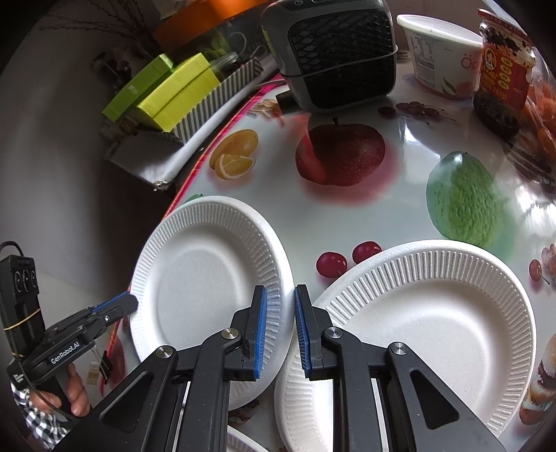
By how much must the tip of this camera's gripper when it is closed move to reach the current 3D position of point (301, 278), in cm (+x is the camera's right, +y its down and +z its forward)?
(1.5, -0.8, 1.6)

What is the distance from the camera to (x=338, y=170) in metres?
0.166

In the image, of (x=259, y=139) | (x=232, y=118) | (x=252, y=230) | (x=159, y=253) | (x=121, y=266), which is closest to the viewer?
(x=252, y=230)

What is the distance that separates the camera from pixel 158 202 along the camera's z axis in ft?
3.147

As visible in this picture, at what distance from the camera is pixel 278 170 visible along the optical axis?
0.628 ft

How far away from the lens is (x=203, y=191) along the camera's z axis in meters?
0.221

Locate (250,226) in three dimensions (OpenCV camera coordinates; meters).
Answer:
(-0.018, -0.007, 0.145)

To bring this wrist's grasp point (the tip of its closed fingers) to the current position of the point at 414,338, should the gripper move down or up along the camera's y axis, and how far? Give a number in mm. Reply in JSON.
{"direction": "down", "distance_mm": 25}

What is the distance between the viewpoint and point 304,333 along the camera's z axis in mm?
81

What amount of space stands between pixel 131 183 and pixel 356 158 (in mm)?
1005

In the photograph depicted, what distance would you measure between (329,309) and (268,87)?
0.317m

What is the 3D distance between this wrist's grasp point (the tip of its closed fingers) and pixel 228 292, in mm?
45

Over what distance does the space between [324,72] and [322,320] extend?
187 mm

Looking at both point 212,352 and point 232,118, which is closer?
point 212,352

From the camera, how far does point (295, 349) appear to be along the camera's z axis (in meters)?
0.117

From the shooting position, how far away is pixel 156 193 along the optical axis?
3.055ft

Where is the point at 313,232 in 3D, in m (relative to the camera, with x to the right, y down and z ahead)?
(0.026, -0.003, 0.154)

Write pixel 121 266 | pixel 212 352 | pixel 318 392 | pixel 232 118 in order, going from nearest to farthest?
pixel 212 352 → pixel 318 392 → pixel 232 118 → pixel 121 266

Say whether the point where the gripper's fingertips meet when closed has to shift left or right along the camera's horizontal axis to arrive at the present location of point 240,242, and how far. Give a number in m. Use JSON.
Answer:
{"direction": "left", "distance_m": 0.028}

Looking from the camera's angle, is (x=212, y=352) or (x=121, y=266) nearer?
(x=212, y=352)

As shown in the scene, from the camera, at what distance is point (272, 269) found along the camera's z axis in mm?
129

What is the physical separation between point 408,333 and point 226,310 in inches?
4.96

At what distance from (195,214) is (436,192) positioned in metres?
0.199

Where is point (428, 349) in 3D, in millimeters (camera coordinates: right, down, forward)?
(91, 68, 92)

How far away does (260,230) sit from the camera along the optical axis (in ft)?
0.455

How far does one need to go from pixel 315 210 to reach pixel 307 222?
0.011 meters

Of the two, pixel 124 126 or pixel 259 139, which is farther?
pixel 124 126
